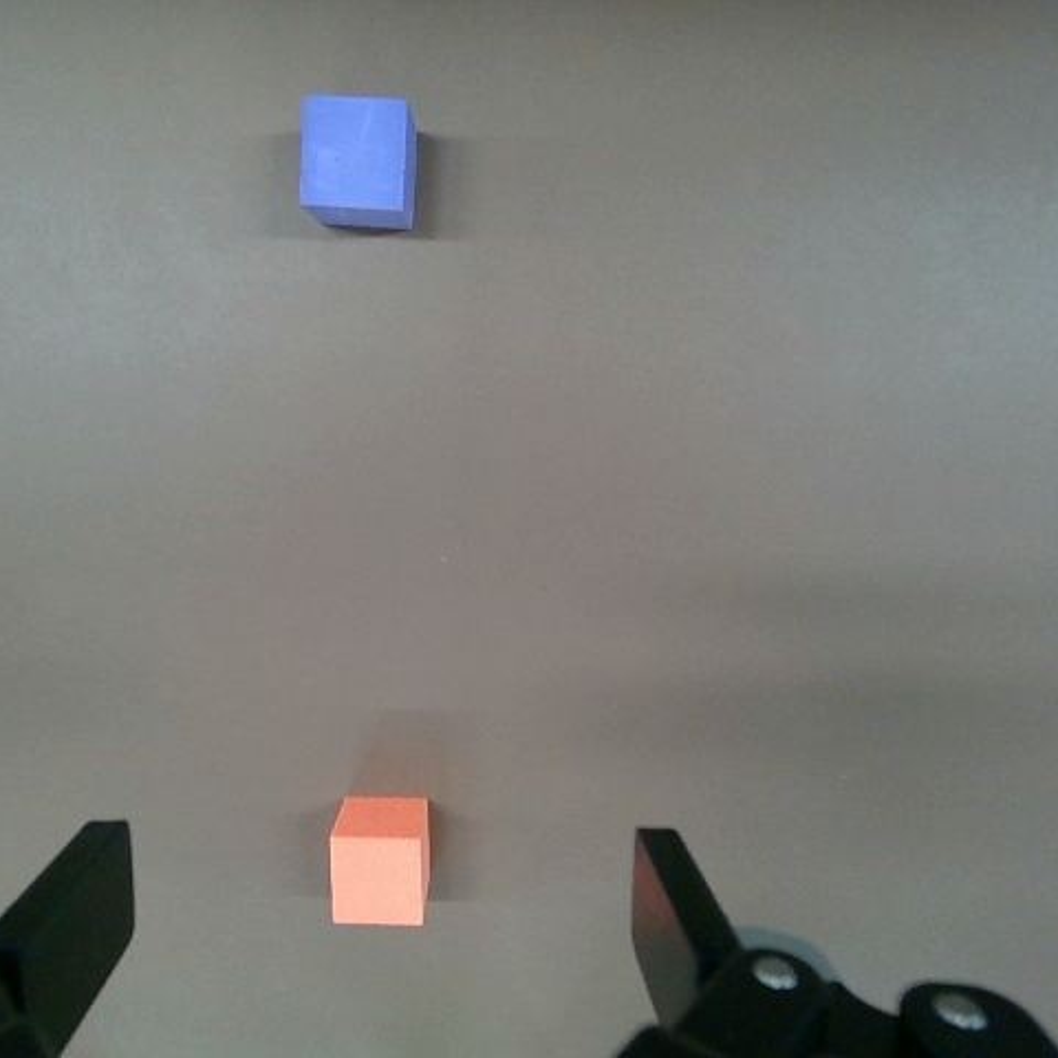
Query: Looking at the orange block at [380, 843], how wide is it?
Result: 6.4 cm.
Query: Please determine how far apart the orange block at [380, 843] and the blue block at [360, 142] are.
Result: 43.3 cm.
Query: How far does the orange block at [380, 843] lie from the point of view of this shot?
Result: 56.1 cm.
